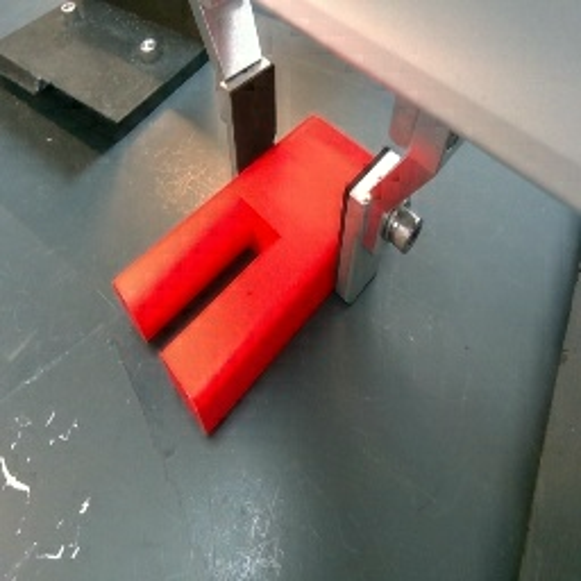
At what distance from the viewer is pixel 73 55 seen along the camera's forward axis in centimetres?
21.2

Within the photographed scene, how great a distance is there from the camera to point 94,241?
0.153m

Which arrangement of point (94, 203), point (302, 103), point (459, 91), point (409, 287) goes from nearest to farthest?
point (459, 91), point (409, 287), point (94, 203), point (302, 103)

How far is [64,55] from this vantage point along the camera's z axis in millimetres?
212

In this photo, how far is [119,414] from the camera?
4.61 inches

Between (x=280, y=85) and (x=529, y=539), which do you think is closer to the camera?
(x=529, y=539)

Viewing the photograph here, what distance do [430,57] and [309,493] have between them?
0.089m

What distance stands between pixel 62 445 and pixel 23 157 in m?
0.128

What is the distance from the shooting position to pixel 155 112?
0.642ft

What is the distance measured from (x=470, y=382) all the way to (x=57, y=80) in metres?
0.237

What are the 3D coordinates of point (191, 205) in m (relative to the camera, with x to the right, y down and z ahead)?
(-0.042, -0.029, 0.161)

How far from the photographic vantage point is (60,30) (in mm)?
228

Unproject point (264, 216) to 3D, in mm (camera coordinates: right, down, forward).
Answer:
(-8, -22, 141)

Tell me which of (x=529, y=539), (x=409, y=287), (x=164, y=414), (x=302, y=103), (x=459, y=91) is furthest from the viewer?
(x=302, y=103)

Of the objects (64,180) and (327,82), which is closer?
(64,180)

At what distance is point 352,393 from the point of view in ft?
0.389

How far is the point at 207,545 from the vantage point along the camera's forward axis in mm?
99

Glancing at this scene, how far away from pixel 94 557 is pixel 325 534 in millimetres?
65

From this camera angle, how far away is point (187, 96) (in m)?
0.202

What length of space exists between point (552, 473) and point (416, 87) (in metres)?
0.087

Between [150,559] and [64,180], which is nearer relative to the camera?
[150,559]

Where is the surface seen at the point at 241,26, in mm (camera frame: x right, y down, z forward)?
(-16, -77, 136)

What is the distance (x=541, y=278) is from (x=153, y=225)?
161 mm
